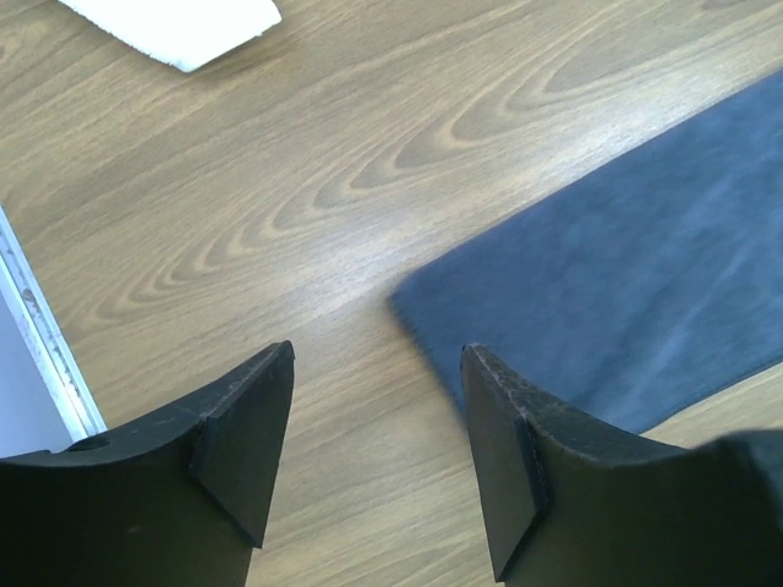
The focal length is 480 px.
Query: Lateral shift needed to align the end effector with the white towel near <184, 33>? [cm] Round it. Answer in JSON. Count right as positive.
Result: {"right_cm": -10}
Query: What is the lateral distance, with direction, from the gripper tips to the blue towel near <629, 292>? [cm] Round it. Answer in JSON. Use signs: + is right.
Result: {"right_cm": 14}
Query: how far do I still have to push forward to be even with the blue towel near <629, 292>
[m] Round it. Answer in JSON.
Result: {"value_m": 0.09}
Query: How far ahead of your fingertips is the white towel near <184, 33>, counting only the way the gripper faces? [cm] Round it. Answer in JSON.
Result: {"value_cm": 18}
